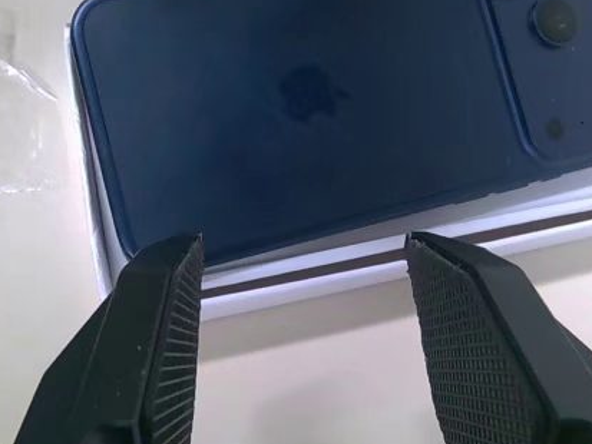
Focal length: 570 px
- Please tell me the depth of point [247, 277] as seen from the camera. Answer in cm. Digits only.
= 14.3
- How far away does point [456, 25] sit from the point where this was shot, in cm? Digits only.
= 15.8
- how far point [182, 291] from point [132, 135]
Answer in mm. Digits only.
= 68
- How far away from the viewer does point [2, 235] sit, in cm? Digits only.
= 15.5
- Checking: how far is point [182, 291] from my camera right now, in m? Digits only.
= 0.079
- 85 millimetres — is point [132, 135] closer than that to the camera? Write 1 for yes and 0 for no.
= 0
